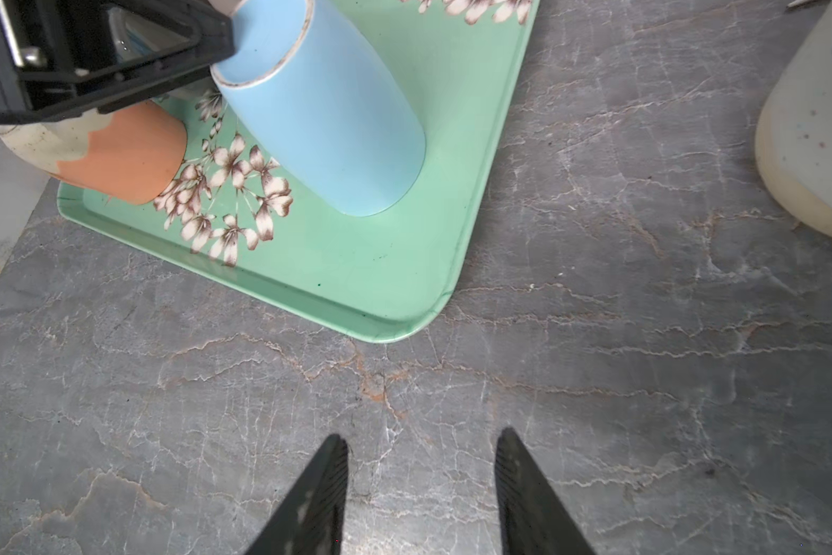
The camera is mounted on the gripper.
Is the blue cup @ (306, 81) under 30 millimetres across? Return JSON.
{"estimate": false}
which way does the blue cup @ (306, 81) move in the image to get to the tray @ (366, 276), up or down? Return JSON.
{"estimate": "down"}
